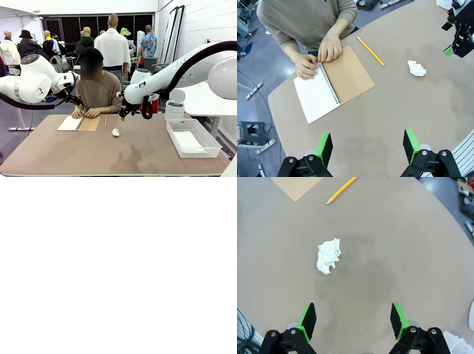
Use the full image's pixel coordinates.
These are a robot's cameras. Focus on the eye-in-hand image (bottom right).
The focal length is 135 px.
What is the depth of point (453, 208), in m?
1.139
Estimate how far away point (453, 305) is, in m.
0.284
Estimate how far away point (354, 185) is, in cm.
26.1
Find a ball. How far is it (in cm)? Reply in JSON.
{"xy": [328, 256], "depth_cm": 24.6}
